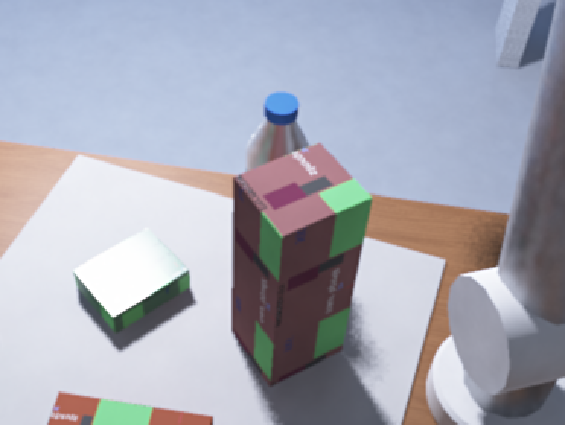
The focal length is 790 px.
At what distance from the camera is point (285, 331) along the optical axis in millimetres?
652

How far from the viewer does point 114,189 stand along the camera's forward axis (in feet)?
2.83

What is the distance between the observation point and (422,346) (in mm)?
751

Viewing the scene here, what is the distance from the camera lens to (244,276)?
65.5cm

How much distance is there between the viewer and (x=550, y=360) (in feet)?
1.90

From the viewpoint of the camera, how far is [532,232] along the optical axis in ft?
1.78

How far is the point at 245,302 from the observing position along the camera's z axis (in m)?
0.68

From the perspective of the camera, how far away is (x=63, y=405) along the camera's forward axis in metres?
0.60

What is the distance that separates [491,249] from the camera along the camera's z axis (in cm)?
83.8
